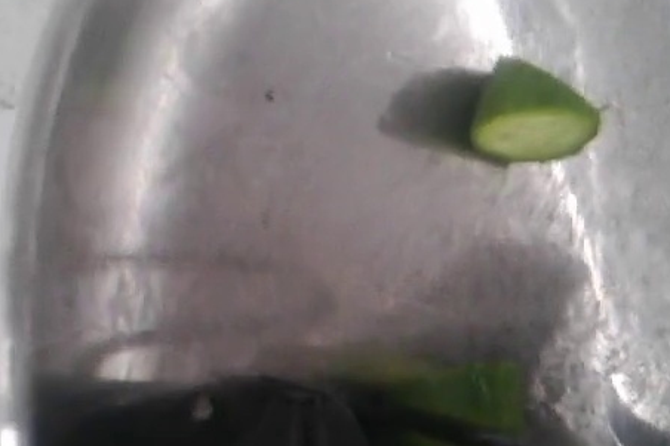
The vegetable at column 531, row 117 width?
The real-world width of the vegetable at column 531, row 117 is close to 21 mm.
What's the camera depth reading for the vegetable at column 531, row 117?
The scene depth at the vegetable at column 531, row 117 is 130 mm.
